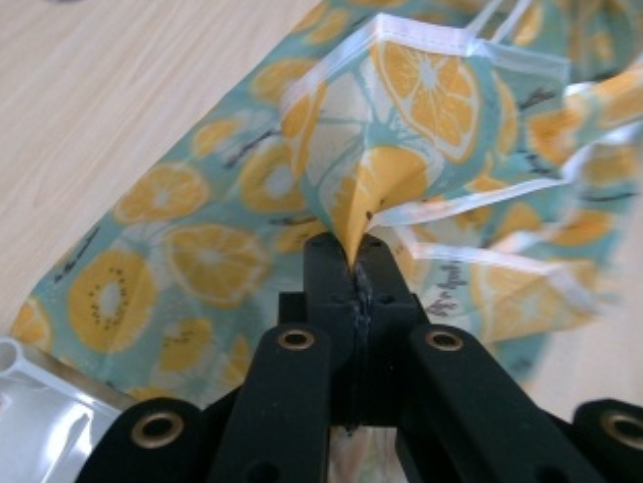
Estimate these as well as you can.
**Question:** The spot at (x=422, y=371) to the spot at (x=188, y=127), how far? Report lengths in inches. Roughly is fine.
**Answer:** 10 in

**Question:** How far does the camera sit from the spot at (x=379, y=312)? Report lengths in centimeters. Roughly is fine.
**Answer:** 8 cm

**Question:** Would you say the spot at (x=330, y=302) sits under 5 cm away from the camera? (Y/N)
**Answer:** N

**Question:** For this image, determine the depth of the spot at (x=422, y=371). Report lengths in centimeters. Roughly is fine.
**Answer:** 7 cm

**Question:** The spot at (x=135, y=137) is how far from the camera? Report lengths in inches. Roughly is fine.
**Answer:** 10 in

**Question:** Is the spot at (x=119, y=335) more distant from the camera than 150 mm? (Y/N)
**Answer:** Y

